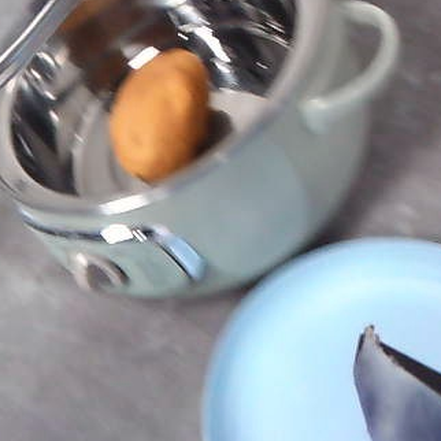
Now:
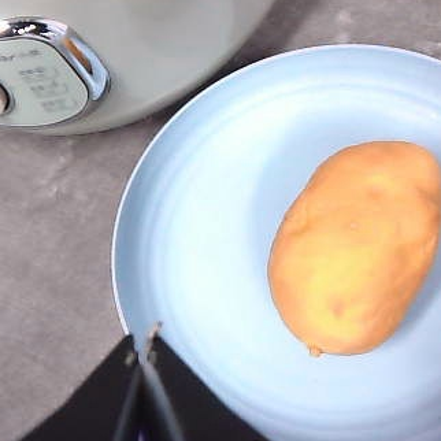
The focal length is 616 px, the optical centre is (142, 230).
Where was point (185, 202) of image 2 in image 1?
[266, 361]
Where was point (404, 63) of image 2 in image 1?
out of view
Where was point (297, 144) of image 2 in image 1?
[363, 318]
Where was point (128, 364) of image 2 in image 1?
on the gripper
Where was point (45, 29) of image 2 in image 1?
[155, 234]
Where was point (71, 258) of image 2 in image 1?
[169, 402]
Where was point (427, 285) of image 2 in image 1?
out of view
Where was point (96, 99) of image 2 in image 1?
[191, 278]
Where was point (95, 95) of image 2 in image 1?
[190, 275]
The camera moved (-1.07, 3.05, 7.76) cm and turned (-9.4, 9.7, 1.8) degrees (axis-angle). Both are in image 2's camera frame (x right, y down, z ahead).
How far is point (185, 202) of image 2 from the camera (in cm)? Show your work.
In image 1: (266, 361)
Lens distortion: small
Corrected for the turn = (266, 361) rotated by (9.4, -9.7, -1.8) degrees = (161, 254)
Shift in y = 254 − 202 = 52 px
Pixels from centre = 254 − 230 = 24 px
Depth = (focal length × move down − pixels from centre × move ahead) ÷ shift = (616 × 3.05 − 24 × 7.76) ÷ 52 = (1878.8 − 186.24) ÷ 52 = 1692.56 ÷ 52 = 32.5 cm
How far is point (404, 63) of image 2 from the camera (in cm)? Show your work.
In image 1: out of view, so can't triangulate
Estimated depth ≈ 29.5 cm
